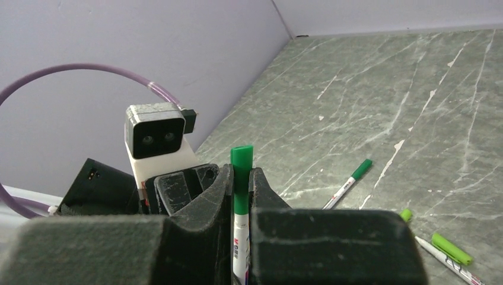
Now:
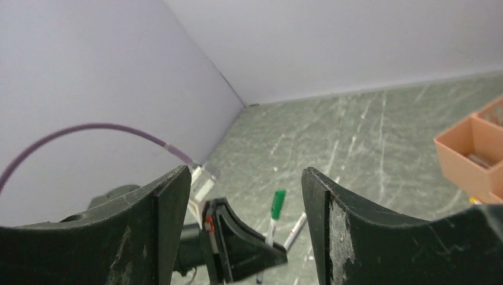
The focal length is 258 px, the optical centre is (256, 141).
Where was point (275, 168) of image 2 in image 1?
[320, 117]
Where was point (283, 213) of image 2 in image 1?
[324, 173]
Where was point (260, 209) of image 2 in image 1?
[298, 162]
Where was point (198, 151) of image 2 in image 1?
[233, 84]
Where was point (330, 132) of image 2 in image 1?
[399, 81]
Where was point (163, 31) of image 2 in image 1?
out of view
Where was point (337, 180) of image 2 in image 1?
[400, 144]
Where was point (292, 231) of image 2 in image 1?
[334, 195]
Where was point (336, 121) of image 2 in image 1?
[409, 67]
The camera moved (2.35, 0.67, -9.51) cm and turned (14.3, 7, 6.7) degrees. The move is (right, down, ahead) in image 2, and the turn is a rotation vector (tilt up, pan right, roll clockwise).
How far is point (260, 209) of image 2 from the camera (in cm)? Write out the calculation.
In image 1: (298, 162)
Lens distortion: small
Without the rotation = (298, 162) rotated by (-14.3, -7, -6.7) degrees = (273, 225)
Parallax in y = 225 - 209 = 16 px
Pixels from centre = 225 - 141 = 84 px
Depth = (focal length * move down - pixels from centre * move ahead) / parallax = (258 * 0.67 - 84 * (-9.51)) / 16 = (172.86 - (-798.84)) / 16 = 971.7 / 16 = 60.7 cm
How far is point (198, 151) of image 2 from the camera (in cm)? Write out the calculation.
In image 1: (233, 84)
Lens distortion: small
Without the rotation = (233, 84) rotated by (-14.3, -7, -6.7) degrees = (199, 154)
Parallax in y = 154 - 151 = 3 px, too small to triangulate
Depth by eye ≈ 90.7 cm
